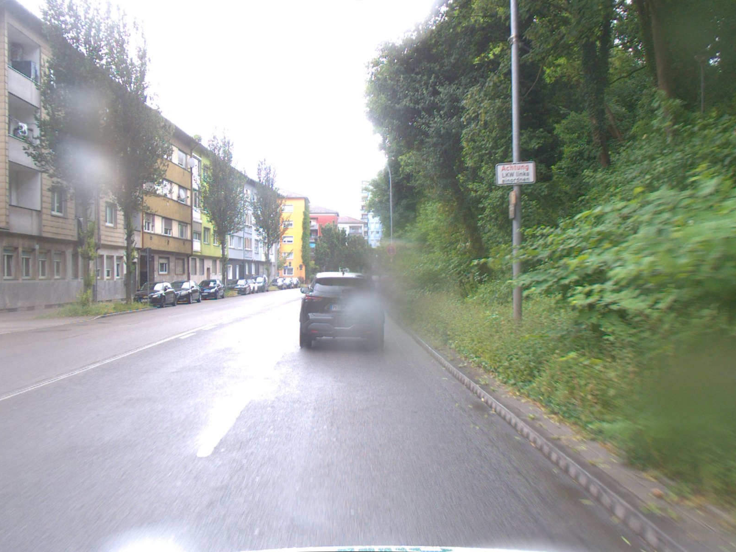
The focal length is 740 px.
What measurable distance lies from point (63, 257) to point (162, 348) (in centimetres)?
2635

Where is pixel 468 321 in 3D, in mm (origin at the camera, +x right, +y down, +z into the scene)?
(1800, 778, 13371)

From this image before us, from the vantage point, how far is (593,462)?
5.95m

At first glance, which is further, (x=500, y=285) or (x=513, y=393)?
(x=500, y=285)

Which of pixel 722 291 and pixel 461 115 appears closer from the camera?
pixel 722 291

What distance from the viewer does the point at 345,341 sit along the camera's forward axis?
14898 mm

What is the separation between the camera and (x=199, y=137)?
236 feet

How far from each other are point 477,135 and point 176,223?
43.8 metres

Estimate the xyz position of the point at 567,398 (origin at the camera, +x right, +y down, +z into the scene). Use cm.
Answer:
(207, 121, 774)

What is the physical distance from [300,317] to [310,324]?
25 cm

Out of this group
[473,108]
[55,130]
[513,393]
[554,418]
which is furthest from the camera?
[55,130]

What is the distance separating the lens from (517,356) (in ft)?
32.5

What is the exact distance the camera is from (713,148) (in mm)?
12468

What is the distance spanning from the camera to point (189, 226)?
214 ft

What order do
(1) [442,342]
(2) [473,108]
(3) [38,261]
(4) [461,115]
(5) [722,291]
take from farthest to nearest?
(3) [38,261] > (4) [461,115] > (2) [473,108] > (1) [442,342] > (5) [722,291]

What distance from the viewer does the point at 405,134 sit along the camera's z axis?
25597mm

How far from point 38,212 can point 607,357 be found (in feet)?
108

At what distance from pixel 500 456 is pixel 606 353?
2.49 meters

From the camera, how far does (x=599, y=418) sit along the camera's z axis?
22.6ft

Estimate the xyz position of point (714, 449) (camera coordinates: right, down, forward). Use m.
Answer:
(2.28, 1.09, 4.95)

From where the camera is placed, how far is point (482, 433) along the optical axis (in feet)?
24.9

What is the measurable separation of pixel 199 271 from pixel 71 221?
30.5 m

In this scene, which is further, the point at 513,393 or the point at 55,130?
the point at 55,130
